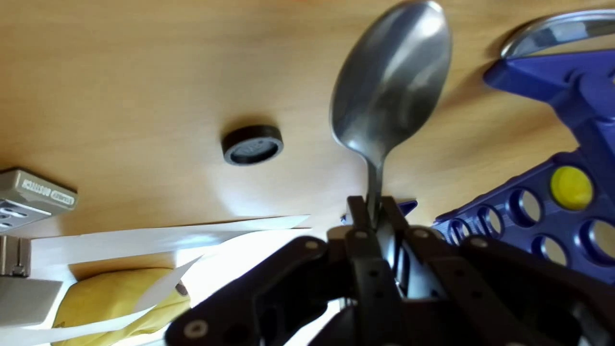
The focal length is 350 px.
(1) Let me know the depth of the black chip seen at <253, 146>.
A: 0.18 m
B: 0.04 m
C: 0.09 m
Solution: A
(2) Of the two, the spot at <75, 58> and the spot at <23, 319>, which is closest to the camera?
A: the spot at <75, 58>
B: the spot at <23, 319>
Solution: A
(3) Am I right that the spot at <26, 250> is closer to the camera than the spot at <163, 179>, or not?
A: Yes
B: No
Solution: A
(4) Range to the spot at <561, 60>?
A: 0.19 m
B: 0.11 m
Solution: A
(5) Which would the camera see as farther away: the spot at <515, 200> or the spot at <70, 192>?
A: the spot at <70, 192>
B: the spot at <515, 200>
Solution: B
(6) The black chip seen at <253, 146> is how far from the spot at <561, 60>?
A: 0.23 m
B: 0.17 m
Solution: B
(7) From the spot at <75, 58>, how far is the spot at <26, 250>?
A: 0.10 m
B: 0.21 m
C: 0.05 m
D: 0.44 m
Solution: A
